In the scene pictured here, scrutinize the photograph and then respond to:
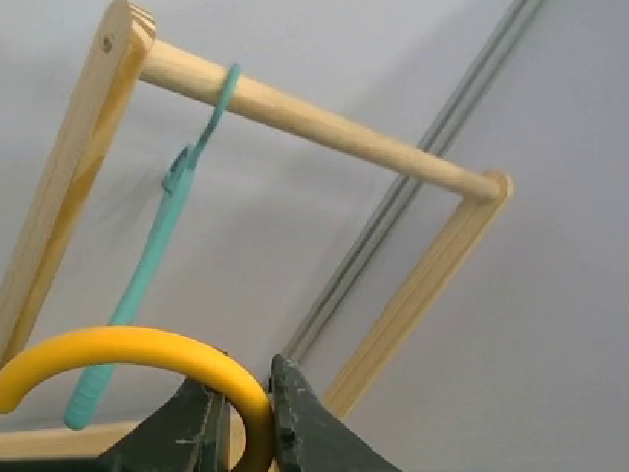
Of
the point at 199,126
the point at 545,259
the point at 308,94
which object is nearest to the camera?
the point at 199,126

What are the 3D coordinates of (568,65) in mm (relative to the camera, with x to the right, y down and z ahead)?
(323, -217, 811)

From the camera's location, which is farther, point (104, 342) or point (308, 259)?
point (308, 259)

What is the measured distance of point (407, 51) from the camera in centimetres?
78.8

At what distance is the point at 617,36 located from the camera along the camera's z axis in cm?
77.7

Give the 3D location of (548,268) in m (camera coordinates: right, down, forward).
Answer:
(0.297, 0.043, 0.785)

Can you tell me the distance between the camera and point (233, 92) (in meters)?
0.44

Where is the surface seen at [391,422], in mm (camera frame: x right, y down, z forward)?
(116, 284, 901)

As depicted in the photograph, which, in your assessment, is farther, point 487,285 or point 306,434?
point 487,285

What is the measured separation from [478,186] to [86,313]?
1.621 ft

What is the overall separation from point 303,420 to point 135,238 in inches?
24.79

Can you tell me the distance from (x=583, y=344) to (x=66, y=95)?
646 mm

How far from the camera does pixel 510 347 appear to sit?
0.80 metres

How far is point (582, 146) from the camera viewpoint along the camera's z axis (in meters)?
0.78

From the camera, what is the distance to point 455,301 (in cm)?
86.4

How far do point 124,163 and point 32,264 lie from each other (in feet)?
0.76

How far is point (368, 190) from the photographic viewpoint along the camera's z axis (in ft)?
2.97

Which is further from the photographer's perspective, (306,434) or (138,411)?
(138,411)

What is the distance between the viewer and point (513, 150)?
2.763 feet

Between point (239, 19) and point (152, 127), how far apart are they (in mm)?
141

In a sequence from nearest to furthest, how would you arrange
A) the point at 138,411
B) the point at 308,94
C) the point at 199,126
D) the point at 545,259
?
1. the point at 199,126
2. the point at 308,94
3. the point at 545,259
4. the point at 138,411

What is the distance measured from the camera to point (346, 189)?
2.865 feet

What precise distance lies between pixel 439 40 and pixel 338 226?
28.8 centimetres
